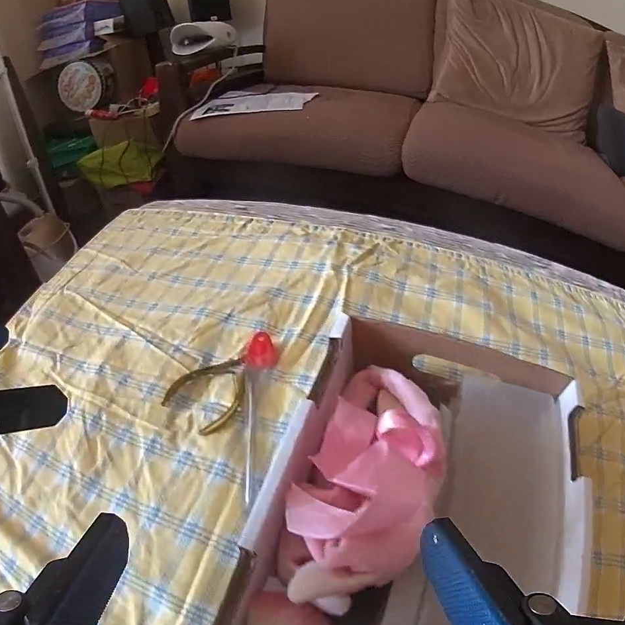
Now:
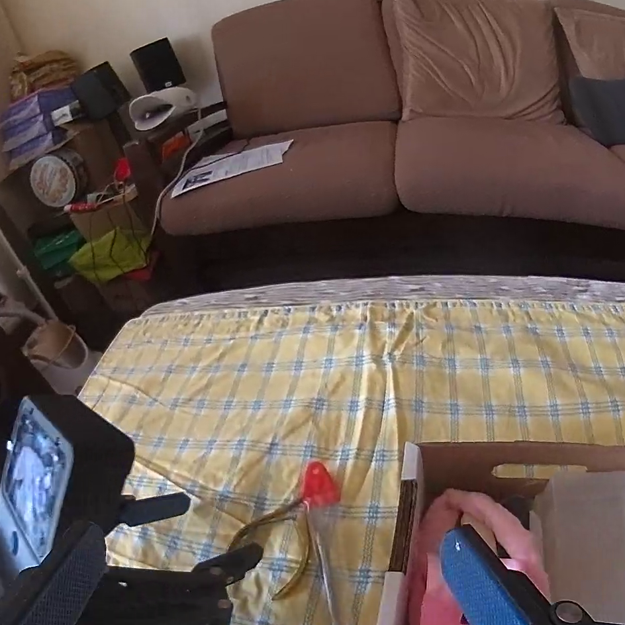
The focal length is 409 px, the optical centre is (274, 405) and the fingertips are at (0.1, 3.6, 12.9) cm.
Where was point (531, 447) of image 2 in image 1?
[448, 342]
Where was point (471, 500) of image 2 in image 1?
[388, 375]
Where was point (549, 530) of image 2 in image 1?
[457, 422]
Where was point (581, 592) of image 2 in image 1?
[480, 478]
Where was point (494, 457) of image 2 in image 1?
[415, 345]
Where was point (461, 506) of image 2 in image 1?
[380, 380]
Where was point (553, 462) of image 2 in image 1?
[471, 365]
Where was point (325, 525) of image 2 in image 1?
[260, 383]
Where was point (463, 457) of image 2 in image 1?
[388, 337]
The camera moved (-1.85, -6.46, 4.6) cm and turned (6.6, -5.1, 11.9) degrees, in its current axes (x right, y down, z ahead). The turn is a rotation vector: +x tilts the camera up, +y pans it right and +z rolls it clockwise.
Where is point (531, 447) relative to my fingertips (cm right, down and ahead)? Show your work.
Same point in image 1: (448, 342)
Lens distortion: too large to triangulate
Estimated depth ≈ 20.3 cm
Right of the camera ≈ 14.9 cm
Down from the camera ≈ 2.4 cm
From the fingertips = (right, down, depth) − fingertips = (14.9, 2.4, 20.3) − (0.1, 3.6, 12.9) = (14.8, -1.2, 7.4) cm
Between the fingers? no
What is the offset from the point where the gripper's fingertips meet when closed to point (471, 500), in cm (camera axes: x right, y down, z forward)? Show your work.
Same point in image 1: (388, 375)
Lens distortion: too large to triangulate
Estimated depth ≈ 21.6 cm
Right of the camera ≈ 11.6 cm
Down from the camera ≈ 5.6 cm
From the fingertips = (right, down, depth) − fingertips = (11.6, 5.6, 21.6) − (0.1, 3.6, 12.9) = (11.5, 2.0, 8.7) cm
Between the fingers? no
